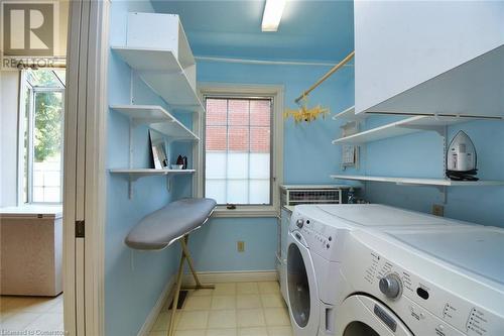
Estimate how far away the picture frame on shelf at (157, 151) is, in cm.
181.4
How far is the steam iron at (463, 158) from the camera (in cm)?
106.2
